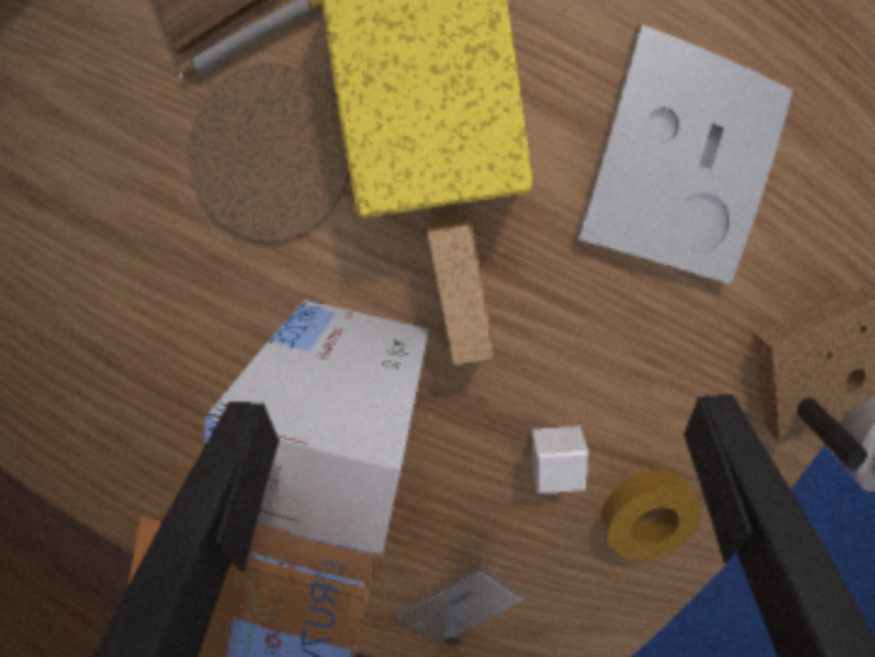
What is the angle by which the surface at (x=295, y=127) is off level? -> Approx. 0°.
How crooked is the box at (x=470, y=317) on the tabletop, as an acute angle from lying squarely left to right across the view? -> Approx. 79°.
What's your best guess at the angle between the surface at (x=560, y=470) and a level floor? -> Approx. 0°.
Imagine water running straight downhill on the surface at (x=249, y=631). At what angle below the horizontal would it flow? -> Approx. 40°.
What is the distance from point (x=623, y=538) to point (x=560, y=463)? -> Approx. 3.3 inches.
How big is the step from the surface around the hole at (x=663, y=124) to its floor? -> Approx. 0.2 inches.
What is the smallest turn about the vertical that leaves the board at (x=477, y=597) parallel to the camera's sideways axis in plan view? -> Approx. 44°.
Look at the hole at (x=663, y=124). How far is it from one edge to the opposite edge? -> Approx. 0.7 inches.
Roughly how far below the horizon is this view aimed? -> Approx. 67°.
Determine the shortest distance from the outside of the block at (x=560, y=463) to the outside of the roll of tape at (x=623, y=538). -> Approx. 1.4 inches.
